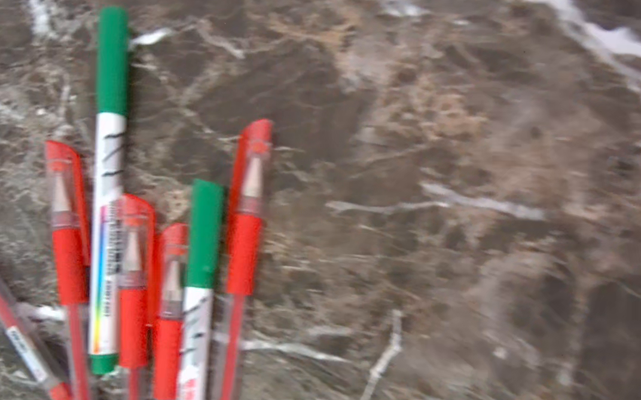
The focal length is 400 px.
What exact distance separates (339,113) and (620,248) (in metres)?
0.117

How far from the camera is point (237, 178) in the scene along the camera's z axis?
0.166m

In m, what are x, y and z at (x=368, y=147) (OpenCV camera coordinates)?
(0.019, -0.019, 0.169)

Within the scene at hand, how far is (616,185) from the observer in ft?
0.528

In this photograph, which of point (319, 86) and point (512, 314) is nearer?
point (512, 314)

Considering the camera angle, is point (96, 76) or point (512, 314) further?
point (96, 76)

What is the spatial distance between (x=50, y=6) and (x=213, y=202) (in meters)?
0.120

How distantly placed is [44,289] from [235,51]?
0.420ft

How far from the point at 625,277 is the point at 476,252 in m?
0.054

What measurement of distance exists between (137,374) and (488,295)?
143mm

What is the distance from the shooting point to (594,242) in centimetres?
15.7

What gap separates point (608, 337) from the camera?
0.151 metres

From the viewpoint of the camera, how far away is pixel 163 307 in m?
0.154

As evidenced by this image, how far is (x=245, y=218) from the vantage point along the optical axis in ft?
0.517

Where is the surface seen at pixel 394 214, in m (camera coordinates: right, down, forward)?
(0.029, 0.007, 0.163)

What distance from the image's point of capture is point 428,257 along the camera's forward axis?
0.160 meters

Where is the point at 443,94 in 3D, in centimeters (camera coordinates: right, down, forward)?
(4.8, -3.8, 17.1)

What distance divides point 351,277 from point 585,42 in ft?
0.407

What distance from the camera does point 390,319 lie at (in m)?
0.156

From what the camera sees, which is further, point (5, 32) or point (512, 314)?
point (5, 32)

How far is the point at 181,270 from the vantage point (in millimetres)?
159
